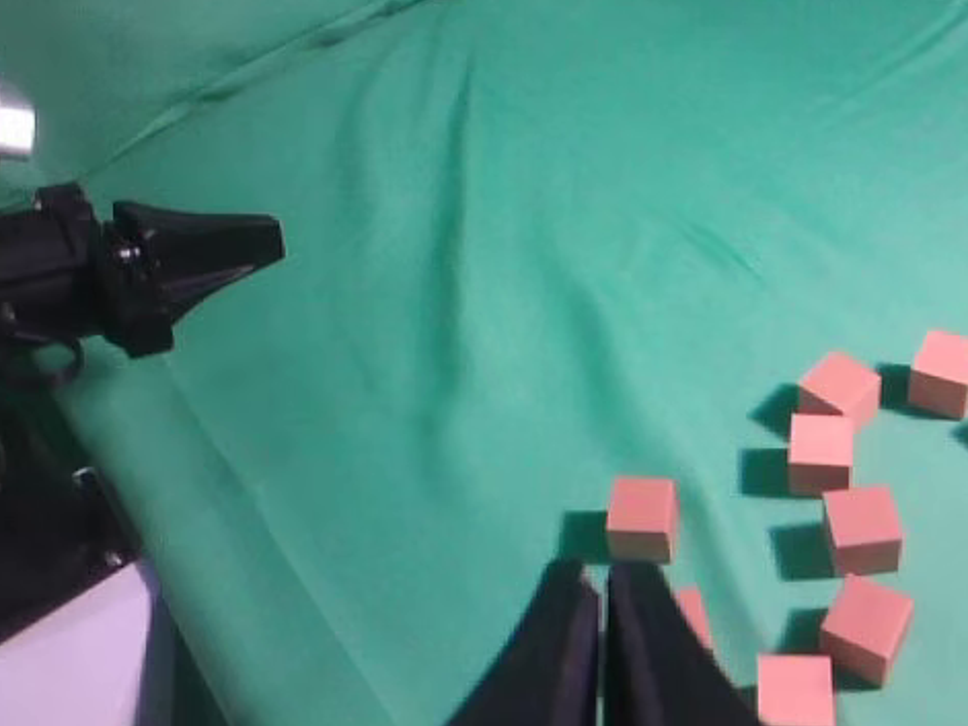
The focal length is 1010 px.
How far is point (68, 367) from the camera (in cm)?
59.0
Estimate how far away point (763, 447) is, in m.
0.526
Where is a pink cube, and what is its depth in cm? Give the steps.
Location: (866, 626)
Edge pixels: (846, 669), (882, 586)
Size in pixels = √((882 - 846)² + (669 - 586)²) = 90 px
Physical size ≈ 3.9 cm
Distance = focal length · physical size / size in pixels = 1010 · 3.9 / 90 = 43.8 cm
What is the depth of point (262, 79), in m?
0.880
